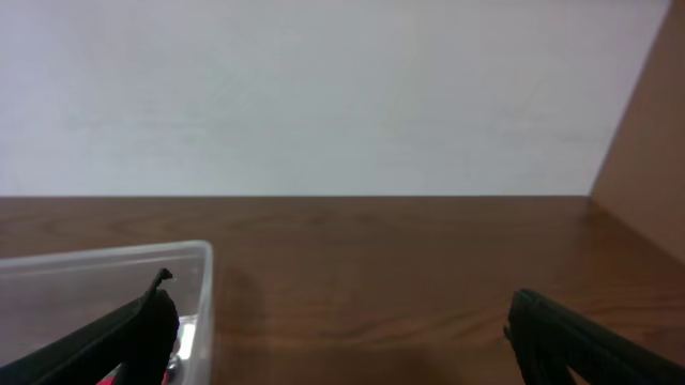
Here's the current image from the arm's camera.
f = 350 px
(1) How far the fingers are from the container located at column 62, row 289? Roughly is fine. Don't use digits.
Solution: fifteen inches
